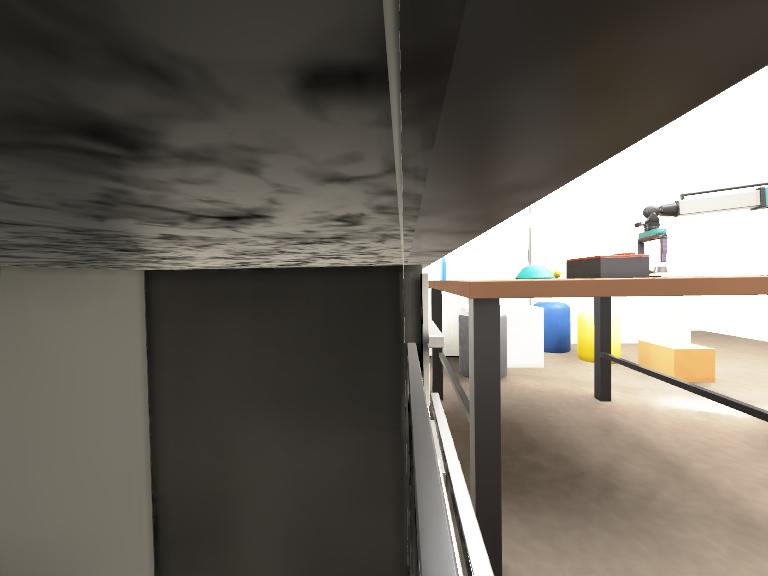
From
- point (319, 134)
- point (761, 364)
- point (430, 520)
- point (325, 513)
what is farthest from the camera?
point (761, 364)

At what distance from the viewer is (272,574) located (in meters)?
0.743

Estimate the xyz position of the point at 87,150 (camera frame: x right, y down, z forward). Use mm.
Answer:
(-73, -34, 79)

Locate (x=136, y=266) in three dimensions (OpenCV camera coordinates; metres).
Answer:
(-0.454, -0.039, 0.590)

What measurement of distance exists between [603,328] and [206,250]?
7.994 ft

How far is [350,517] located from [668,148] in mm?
5197

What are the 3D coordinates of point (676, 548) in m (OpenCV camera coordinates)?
(0.886, 0.789, 0.974)

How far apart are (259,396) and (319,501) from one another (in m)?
0.275

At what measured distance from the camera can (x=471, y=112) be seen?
6.4 centimetres

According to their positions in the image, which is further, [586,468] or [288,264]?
[586,468]

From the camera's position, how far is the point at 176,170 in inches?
3.71

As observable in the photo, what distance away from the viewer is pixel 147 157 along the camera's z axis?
8.4 cm

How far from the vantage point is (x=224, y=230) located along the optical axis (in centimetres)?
20.3

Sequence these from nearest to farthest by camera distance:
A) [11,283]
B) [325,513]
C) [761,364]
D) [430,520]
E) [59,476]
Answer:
[430,520] < [11,283] < [59,476] < [325,513] < [761,364]

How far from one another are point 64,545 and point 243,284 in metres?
0.544

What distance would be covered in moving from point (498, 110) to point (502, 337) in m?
2.758

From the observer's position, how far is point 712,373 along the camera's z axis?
246.5 centimetres

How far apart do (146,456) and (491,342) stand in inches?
34.63

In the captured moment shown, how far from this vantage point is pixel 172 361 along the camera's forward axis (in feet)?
2.446

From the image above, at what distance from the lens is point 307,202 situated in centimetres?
13.5

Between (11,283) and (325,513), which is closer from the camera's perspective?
(11,283)

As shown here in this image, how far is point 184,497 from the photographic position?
752 millimetres

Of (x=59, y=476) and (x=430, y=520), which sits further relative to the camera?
(x=59, y=476)
